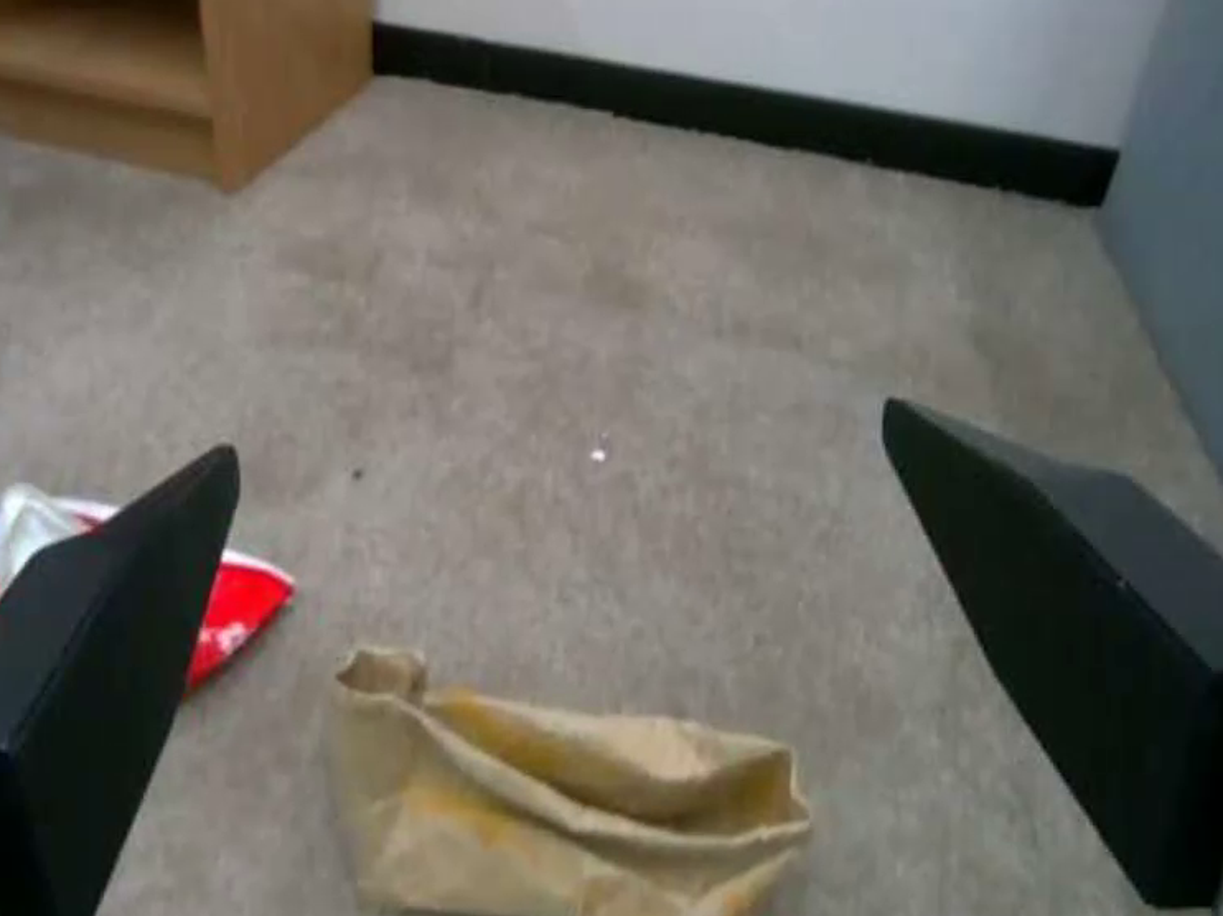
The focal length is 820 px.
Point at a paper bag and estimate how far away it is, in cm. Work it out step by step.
Pixel: (566, 799)
Edge pixels: (332, 764), (783, 874)
Apparent span = √((783 - 332)² + (874 - 764)²) = 464 px
Physical span ≈ 17.5 cm
Depth = focal length · physical span / apparent span = 820 · 17.5 / 464 = 30.9 cm
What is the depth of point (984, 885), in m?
0.341
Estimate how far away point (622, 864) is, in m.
0.310
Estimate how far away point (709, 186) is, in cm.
83.2
